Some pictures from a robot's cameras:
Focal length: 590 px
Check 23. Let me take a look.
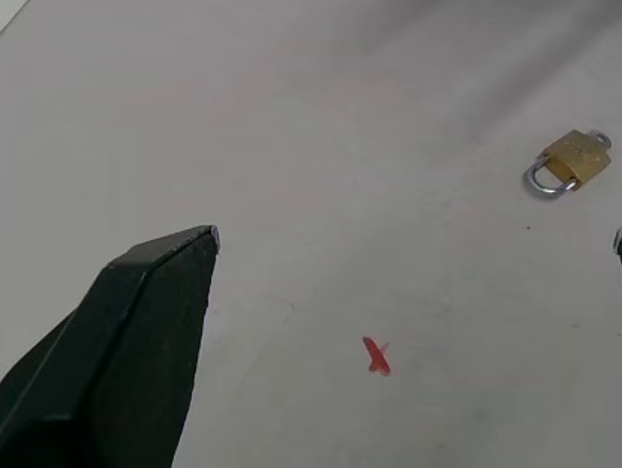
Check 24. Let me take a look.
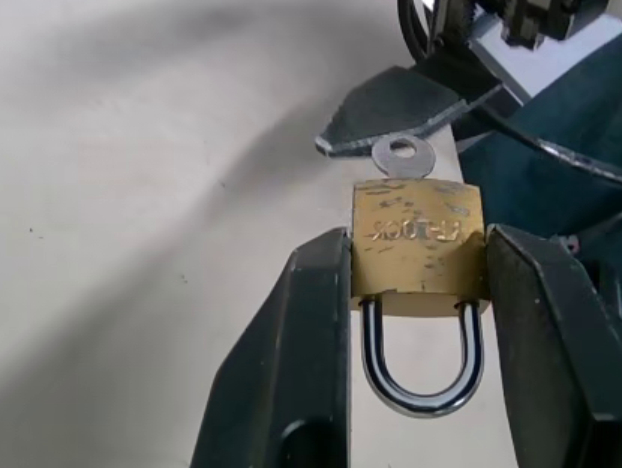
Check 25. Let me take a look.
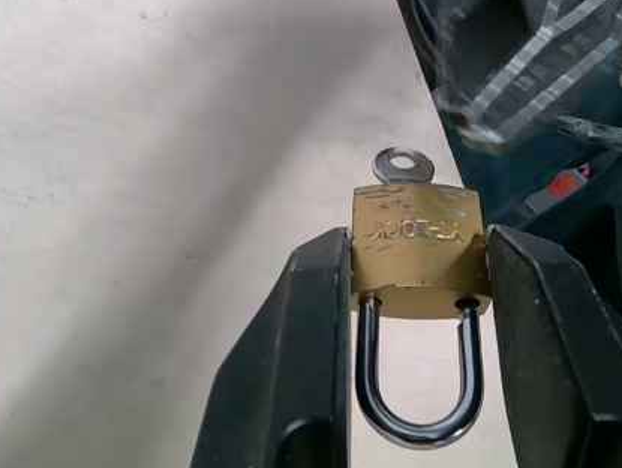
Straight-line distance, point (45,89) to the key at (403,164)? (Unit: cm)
approx. 11.0 cm
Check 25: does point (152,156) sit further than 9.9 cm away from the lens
yep
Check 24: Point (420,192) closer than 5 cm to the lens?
nope
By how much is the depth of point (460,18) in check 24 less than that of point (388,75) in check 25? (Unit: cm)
9.2 cm
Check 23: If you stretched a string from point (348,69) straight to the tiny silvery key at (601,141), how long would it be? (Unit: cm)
approx. 11.9 cm
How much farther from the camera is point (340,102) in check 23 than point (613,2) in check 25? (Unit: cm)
17.9 cm
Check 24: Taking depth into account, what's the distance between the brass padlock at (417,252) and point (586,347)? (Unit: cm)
approx. 3.8 cm
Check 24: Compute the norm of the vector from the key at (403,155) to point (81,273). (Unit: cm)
approx. 7.7 cm
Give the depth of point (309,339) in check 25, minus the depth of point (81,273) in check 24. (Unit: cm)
-6.9 cm
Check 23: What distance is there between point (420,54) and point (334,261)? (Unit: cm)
approx. 12.2 cm
